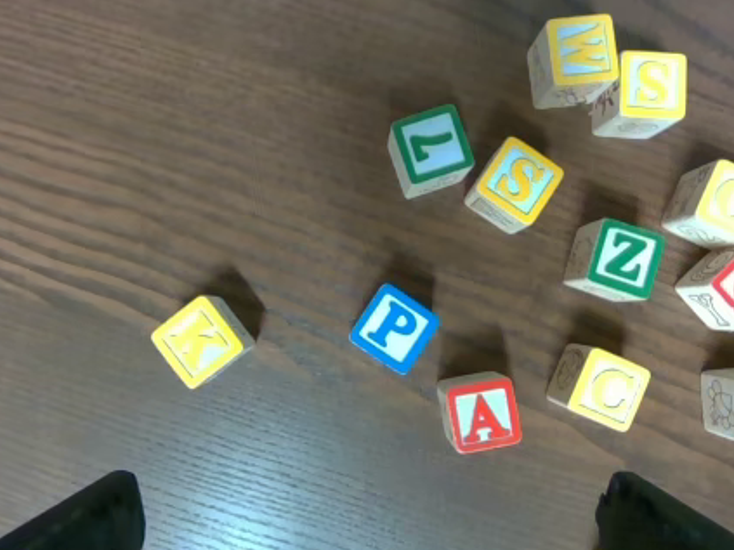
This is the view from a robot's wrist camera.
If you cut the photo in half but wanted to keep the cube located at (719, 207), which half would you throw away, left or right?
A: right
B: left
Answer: B
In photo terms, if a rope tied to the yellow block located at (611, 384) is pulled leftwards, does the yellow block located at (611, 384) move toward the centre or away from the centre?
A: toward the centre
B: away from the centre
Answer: A
